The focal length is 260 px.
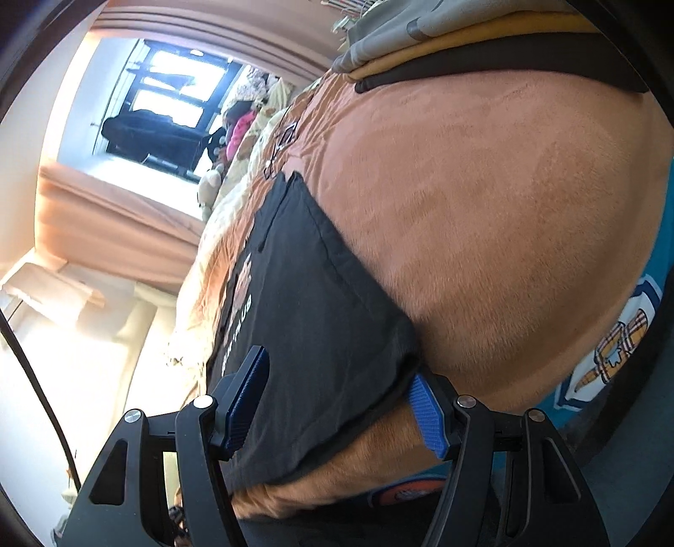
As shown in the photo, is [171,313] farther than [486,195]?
Yes

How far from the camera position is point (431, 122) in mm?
142

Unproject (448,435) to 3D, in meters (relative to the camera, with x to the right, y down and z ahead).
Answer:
(0.033, 0.045, 0.064)

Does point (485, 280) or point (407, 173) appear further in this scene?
point (407, 173)

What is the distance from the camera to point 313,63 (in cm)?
116.2

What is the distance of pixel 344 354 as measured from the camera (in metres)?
0.126

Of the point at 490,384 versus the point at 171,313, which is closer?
the point at 490,384

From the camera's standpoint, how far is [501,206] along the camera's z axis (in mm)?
89

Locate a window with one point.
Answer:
(167, 96)

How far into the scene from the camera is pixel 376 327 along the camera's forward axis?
0.118 metres

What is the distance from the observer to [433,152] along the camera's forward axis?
132 millimetres

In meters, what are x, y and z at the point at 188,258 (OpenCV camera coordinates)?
(-1.079, -0.166, 1.725)

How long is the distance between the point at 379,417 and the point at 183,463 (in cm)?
8.1

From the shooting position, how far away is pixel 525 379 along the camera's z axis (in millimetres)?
78

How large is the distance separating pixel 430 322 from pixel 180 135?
2.323m

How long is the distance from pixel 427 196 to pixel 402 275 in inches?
1.70

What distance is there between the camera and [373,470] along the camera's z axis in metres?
0.101
